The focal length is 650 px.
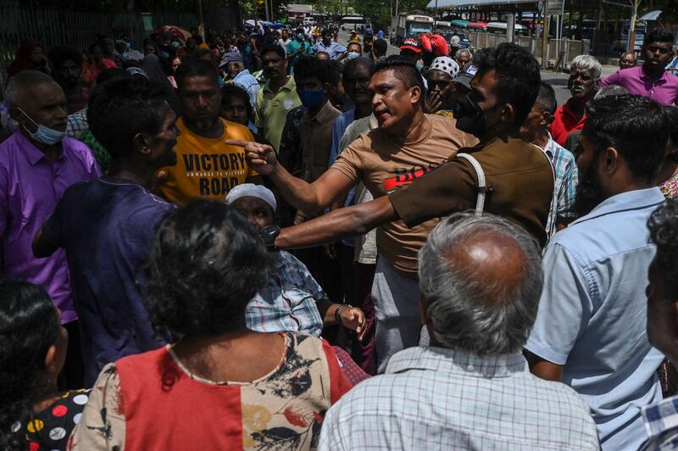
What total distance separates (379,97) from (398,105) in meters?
0.14

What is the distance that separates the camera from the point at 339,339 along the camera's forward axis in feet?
16.7

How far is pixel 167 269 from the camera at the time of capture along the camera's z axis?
1.61 metres

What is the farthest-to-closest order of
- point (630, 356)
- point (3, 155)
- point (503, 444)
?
1. point (3, 155)
2. point (630, 356)
3. point (503, 444)

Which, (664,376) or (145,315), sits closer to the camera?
(145,315)

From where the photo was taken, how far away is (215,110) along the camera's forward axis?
12.4 ft

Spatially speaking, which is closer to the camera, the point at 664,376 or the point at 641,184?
the point at 641,184

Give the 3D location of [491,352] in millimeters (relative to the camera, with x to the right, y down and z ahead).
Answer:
(351, 291, 1488)

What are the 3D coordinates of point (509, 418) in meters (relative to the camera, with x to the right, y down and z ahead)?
(0.38, 0.43, 1.44)

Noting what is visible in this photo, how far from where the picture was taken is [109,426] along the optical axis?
1.56 metres

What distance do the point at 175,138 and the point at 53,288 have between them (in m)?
1.17

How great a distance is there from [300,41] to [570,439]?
785 inches

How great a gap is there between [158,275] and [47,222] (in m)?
1.09

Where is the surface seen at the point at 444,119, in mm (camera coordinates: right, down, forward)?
(578, -578, 3553)

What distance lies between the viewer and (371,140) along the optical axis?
3.33 metres

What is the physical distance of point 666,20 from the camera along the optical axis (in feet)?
69.3

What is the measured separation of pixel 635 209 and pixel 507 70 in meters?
0.89

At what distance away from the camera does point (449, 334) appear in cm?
150

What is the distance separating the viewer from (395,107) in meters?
3.32

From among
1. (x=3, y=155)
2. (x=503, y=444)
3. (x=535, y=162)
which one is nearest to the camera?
(x=503, y=444)

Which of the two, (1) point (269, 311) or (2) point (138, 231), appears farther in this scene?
(1) point (269, 311)

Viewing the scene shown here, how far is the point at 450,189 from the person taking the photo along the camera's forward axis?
252 cm

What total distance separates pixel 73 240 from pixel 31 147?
3.77 feet
